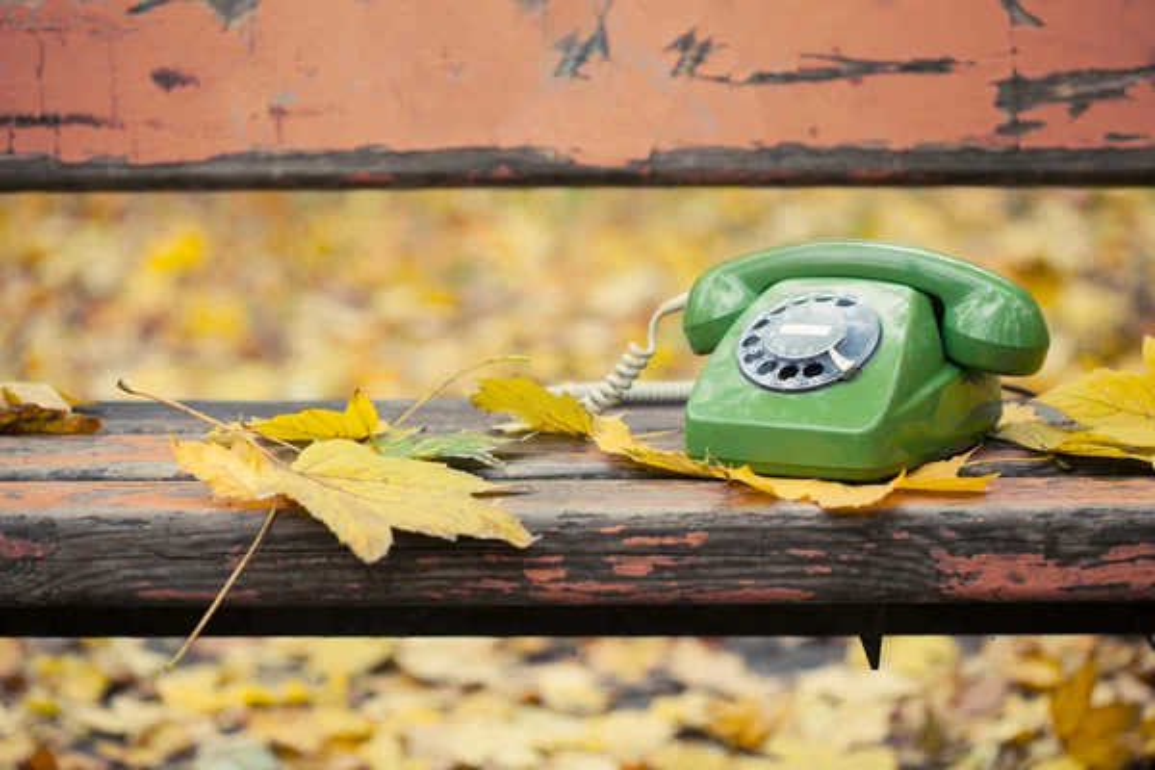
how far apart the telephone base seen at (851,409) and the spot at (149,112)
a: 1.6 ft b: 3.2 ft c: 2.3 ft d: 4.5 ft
c
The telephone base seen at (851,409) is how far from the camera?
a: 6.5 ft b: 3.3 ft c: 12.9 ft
b
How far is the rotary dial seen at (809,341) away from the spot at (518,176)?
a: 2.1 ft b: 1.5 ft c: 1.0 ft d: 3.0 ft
b
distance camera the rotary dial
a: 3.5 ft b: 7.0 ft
a
